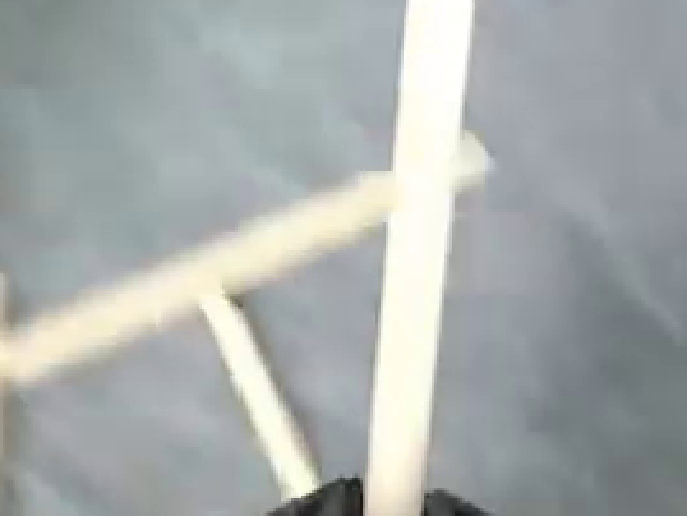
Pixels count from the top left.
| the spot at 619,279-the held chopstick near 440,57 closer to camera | The held chopstick near 440,57. |
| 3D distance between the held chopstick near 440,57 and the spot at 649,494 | 14.1 cm. |
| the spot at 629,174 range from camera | 24.2 cm. |
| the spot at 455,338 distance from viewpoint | 23.3 cm. |
